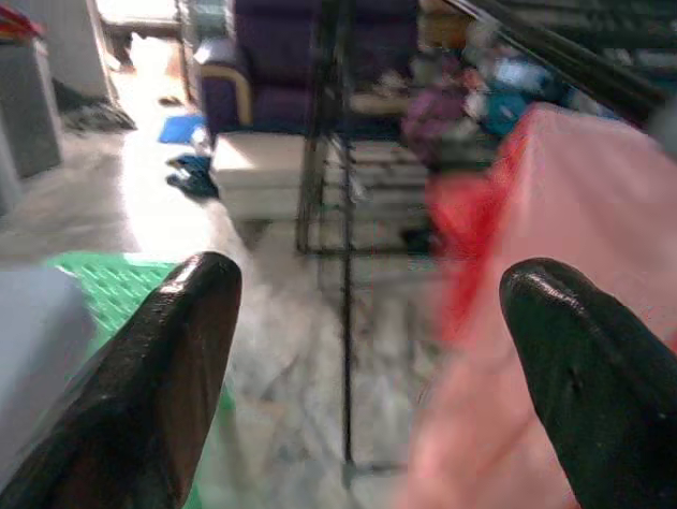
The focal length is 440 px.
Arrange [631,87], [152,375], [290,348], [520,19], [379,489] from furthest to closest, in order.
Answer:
1. [290,348]
2. [379,489]
3. [520,19]
4. [631,87]
5. [152,375]

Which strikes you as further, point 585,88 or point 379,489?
point 379,489

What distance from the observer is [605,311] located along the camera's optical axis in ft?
0.237

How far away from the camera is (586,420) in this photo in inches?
2.75

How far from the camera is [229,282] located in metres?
0.094

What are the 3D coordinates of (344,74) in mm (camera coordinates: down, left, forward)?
(-303, -11, 730)

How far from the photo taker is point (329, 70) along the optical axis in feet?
2.689

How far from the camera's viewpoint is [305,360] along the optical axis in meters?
1.057

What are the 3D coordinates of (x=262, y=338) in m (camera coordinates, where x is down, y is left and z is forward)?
(0.214, 0.192, 1.104)

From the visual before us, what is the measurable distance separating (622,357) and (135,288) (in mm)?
692

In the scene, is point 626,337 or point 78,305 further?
point 78,305

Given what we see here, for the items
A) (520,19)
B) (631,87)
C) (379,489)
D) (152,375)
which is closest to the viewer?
(152,375)

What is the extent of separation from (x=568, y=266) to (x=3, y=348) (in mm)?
222

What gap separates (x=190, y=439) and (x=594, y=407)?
66mm

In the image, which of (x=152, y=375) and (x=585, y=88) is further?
(x=585, y=88)

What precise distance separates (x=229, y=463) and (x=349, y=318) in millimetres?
387

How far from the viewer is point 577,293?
0.078 m

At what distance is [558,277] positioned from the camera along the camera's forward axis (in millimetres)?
85

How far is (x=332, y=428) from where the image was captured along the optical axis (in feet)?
3.001

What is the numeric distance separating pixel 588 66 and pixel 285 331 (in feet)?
3.249

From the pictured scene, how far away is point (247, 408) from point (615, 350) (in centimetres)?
96.0

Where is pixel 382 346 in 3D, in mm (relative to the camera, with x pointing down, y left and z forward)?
(238, -115, 1126)

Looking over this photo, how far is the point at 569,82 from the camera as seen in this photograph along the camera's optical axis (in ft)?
0.777
